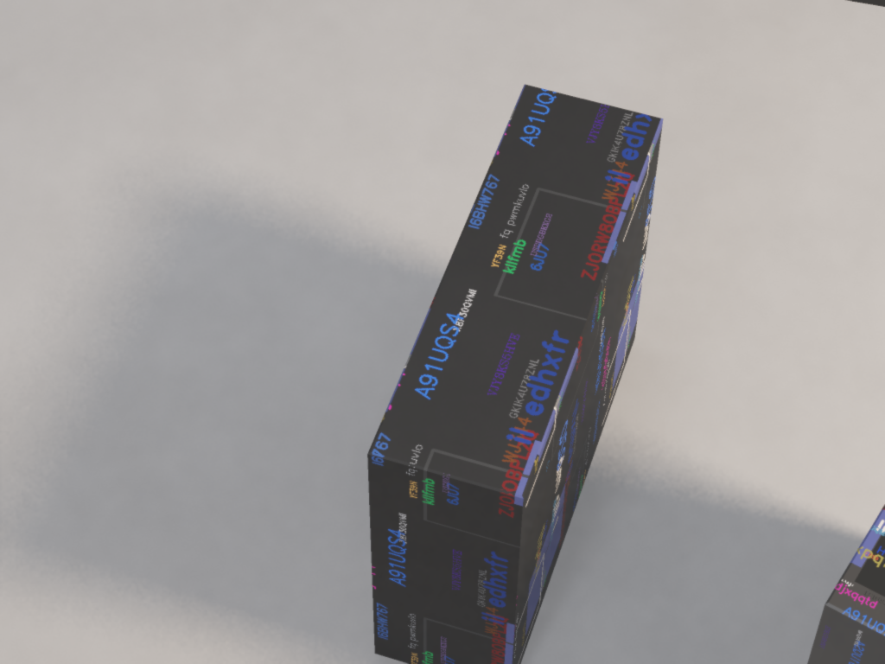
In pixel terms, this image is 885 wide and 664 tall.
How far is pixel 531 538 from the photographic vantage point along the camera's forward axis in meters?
0.858

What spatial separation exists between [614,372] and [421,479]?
19.8 cm

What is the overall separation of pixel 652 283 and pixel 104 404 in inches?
10.46

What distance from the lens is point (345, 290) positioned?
1.054 meters

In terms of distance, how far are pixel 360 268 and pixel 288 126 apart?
99 millimetres

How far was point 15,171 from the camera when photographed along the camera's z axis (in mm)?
1097

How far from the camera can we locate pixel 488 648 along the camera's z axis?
0.900 metres

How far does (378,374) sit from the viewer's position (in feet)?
3.362

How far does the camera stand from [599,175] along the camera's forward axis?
0.894 m

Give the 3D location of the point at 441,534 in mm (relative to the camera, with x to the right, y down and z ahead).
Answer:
(0, 77, 842)

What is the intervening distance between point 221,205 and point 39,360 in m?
0.123

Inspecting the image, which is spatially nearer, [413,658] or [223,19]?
[413,658]

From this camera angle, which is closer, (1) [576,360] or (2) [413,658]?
(1) [576,360]

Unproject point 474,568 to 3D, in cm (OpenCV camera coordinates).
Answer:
(1.2, 9.1, 85.4)

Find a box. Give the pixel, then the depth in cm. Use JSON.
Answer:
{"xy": [510, 384], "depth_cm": 83.2}

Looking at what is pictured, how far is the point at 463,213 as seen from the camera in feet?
3.552

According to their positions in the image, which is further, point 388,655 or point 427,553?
point 388,655

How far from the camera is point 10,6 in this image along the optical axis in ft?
3.820
